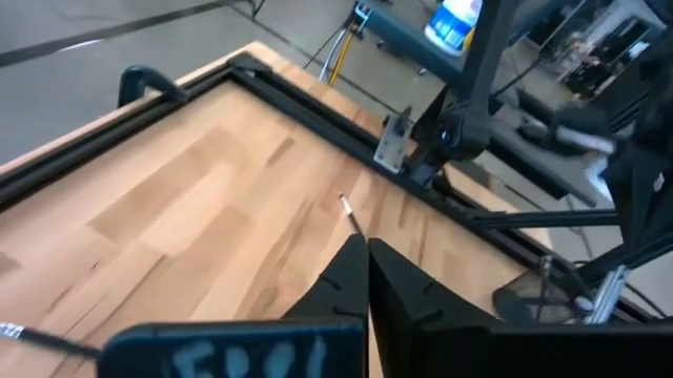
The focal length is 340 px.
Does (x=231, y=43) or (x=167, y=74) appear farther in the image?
(x=231, y=43)

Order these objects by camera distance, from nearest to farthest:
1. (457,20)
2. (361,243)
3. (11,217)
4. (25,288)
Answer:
(361,243)
(25,288)
(11,217)
(457,20)

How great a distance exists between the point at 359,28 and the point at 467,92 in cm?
46.1

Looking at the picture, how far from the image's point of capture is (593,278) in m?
0.583

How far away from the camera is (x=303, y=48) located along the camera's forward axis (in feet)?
8.995

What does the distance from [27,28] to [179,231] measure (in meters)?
1.947

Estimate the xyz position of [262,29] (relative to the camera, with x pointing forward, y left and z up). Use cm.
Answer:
(263.9, 60.1, 126.5)

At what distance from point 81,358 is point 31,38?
1.974 metres

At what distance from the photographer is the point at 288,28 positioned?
2.865 metres

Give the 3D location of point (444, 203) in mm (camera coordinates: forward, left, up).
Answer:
(598, -184, -19)

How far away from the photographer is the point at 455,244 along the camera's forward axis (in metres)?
0.570

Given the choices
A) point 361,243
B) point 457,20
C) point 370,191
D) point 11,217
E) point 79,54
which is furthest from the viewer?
point 79,54

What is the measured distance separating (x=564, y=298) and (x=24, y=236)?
637 mm

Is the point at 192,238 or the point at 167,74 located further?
the point at 167,74

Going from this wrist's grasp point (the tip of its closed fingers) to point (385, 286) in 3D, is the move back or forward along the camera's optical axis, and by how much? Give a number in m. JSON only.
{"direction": "back", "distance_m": 0.030}

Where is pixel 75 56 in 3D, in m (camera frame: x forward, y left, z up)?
(1.607, 1.262, 0.650)

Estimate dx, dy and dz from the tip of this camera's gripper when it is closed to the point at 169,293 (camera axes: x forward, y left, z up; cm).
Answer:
(20.4, 16.7, -7.5)

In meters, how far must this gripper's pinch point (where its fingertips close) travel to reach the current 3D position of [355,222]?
0.382

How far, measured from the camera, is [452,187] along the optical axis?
25.27 inches

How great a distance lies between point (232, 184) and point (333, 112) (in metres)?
0.263

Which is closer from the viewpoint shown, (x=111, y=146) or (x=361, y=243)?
(x=361, y=243)

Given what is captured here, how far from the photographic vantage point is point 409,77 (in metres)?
3.302

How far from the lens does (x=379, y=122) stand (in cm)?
71.8

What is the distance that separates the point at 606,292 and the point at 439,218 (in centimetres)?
30.2

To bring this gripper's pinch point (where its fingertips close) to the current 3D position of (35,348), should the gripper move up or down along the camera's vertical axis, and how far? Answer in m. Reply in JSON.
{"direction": "down", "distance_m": 0.095}

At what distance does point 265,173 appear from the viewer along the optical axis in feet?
1.546

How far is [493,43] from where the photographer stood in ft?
1.618
